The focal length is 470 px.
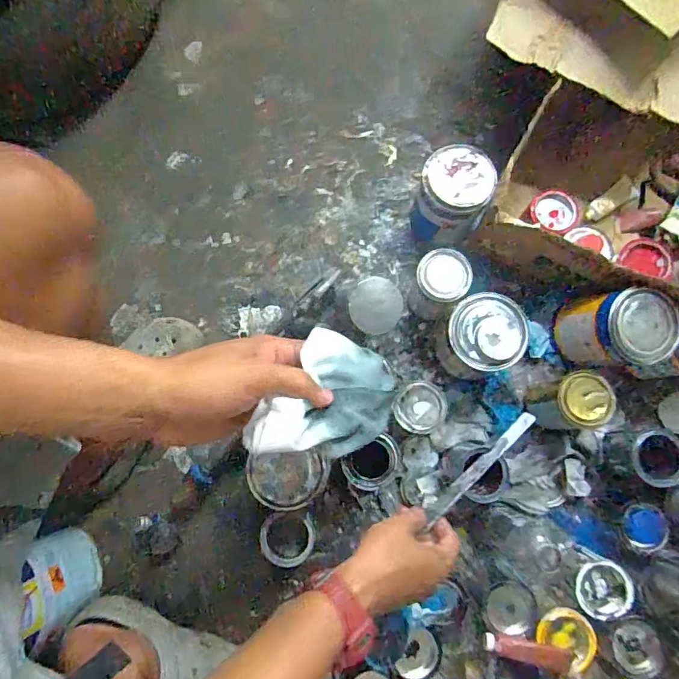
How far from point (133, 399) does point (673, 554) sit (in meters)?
0.664

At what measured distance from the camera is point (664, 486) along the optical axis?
61.8 cm

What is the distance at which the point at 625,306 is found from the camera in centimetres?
60.6

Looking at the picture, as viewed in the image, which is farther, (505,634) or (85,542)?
(85,542)

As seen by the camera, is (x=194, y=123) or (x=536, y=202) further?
(x=194, y=123)

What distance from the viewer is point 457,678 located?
66.1 centimetres

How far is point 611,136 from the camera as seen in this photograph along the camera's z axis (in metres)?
0.726

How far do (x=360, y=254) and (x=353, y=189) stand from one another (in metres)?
0.117

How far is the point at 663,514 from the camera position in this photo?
0.611 metres

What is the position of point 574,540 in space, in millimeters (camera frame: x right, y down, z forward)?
(327, 280, 653)

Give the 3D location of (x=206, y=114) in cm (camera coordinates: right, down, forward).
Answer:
(-23.5, -39.6, 82.7)

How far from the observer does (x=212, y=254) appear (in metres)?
0.780

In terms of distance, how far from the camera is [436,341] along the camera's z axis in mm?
747

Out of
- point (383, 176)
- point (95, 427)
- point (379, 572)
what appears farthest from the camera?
point (383, 176)

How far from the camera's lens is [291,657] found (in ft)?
1.183

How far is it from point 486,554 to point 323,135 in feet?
2.345

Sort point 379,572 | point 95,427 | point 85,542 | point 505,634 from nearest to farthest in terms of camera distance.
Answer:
point 95,427 < point 379,572 < point 505,634 < point 85,542

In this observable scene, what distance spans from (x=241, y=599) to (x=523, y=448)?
452mm

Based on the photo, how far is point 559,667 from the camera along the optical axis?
0.567 metres

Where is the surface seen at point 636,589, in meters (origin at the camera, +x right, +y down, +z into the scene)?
(0.382, 0.321, 0.604)

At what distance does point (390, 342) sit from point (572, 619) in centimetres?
44.2

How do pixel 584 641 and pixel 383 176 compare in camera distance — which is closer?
pixel 584 641

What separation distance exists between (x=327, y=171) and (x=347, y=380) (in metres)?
0.548
